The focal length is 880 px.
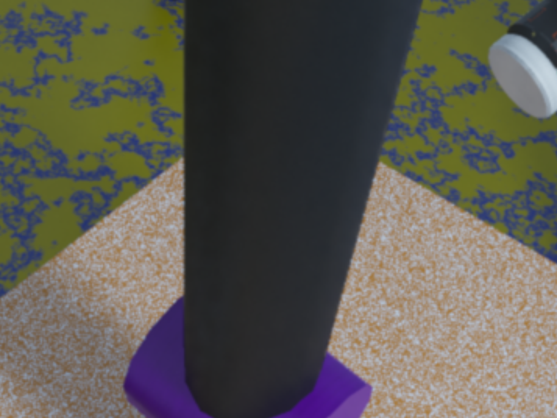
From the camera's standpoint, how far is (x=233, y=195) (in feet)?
1.013

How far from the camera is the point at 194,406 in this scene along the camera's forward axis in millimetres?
456

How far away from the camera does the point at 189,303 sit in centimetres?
39.3

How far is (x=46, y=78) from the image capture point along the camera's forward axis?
6.662ft

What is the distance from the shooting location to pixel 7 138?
73.71 inches

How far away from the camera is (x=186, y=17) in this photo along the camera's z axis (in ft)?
0.899

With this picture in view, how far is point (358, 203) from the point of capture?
32.7cm
